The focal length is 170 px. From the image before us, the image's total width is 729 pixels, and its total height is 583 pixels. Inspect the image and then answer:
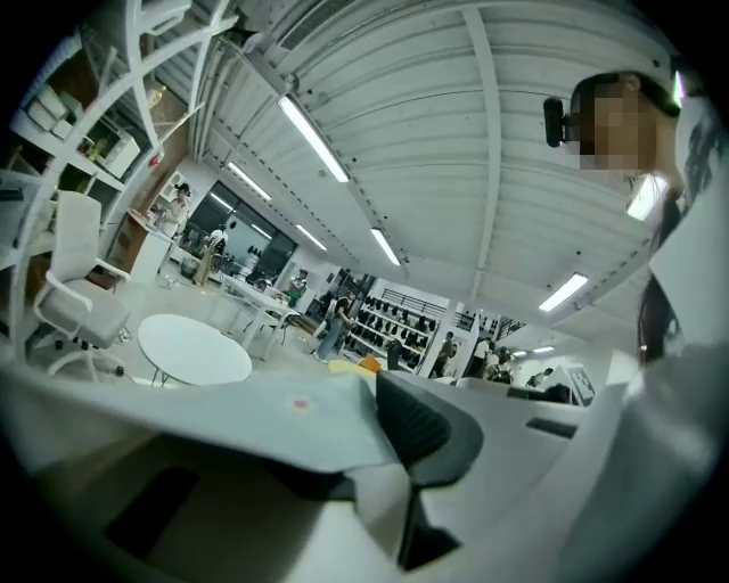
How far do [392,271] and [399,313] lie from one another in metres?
1.220

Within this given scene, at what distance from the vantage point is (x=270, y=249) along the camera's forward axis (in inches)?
163.01

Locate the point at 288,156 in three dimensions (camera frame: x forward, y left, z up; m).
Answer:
(2.354, 1.316, 2.274)

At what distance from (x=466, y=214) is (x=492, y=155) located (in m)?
1.025

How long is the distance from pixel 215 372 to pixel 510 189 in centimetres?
257.9

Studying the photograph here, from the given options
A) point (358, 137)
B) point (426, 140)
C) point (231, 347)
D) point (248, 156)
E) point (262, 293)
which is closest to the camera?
point (231, 347)

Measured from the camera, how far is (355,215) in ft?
10.862

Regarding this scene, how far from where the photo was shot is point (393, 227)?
309.5 centimetres

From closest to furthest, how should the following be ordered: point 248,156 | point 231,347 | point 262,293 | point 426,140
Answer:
point 231,347, point 426,140, point 262,293, point 248,156

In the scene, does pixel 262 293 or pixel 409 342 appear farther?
pixel 409 342

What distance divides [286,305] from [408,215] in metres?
2.276

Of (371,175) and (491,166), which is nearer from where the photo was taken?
(491,166)

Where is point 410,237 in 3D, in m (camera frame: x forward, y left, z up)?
(3.127, -0.851, 0.988)

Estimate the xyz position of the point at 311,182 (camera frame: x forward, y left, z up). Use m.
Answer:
(2.856, 1.024, 2.015)

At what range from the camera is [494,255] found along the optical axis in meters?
2.324

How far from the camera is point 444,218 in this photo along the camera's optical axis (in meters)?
2.246

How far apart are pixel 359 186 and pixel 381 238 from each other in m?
0.946

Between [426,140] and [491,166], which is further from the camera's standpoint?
[426,140]

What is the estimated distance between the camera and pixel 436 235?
2.683 m

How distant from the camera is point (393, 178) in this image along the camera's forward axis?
2027 mm

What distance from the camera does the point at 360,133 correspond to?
5.155 feet

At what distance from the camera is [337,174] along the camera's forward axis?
1868 mm

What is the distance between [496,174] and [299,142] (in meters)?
2.582
